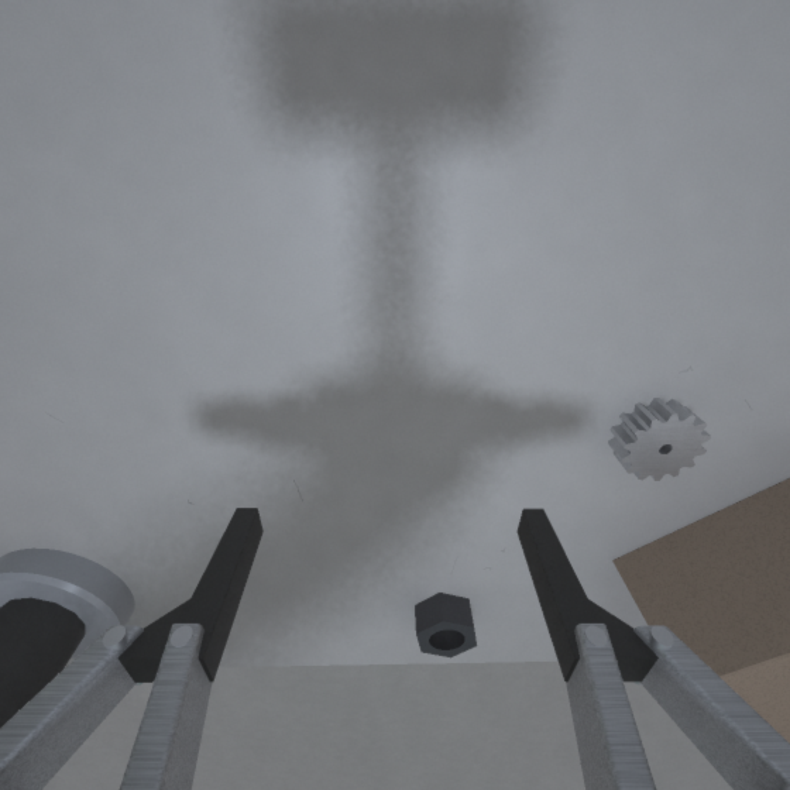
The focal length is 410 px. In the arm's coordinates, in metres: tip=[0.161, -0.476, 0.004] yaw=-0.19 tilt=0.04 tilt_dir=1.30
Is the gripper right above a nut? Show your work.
Nut: pixel (443, 618)
Going straight down, the gripper lands at: (390, 394)
Error right in the picture ~ 0.035 m
Error up in the picture ~ -0.156 m
Picture right, in the arm's axes = (cos(yaw), sin(yaw)) = (cos(-0.19), sin(-0.19)) = (0.982, -0.189)
Picture up, in the arm's axes = (-sin(yaw), cos(yaw)) = (0.189, 0.982)
Move = error right * picture right + error up * picture up = 0.035 * (0.982, -0.189) + (-0.156) * (0.189, 0.982) = (0.005, -0.160) m
Goal = tip + move = (0.161, -0.476) + (0.005, -0.160) = (0.166, -0.636) m
Length of the move = sqrt(0.005**2 + (-0.160)**2) = 0.160 m
Lined up (within 0.02 m)? 0.160 >= 0.02, so no
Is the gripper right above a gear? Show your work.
Gear: pixel (658, 439)
Going straight down, the gripper lands at: (390, 394)
Error right in the picture ~ 0.129 m
Error up in the picture ~ -0.016 m
Picture right, in the arm's axes = (cos(yaw), sin(yaw)) = (cos(-0.19), sin(-0.19)) = (0.982, -0.189)
Picture up, in the arm's axes = (-sin(yaw), cos(yaw)) = (0.189, 0.982)
Move = error right * picture right + error up * picture up = 0.129 * (0.982, -0.189) + (-0.016) * (0.189, 0.982) = (0.124, -0.040) m
Goal = tip + move = (0.161, -0.476) + (0.124, -0.040) = (0.285, -0.516) m
Length of the move = sqrt(0.124**2 + (-0.040)**2) = 0.130 m
Lined up (within 0.02 m)? 0.130 >= 0.02, so no
